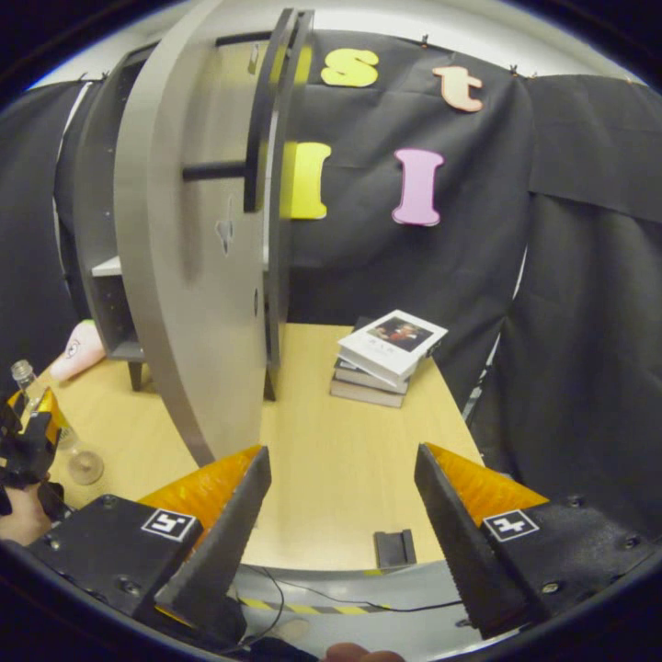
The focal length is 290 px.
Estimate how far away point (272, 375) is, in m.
0.596
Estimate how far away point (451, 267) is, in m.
0.874
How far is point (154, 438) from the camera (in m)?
0.444
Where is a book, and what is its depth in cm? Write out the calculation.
Pixel: (344, 389)
Opposite edges: (331, 387), (402, 401)
Apparent span = √((402 - 331)² + (401 - 387)²) = 72 px
True span ≈ 15.5 cm
Depth = focal length · true span / apparent span = 290 · 15.5 / 72 = 62.4 cm
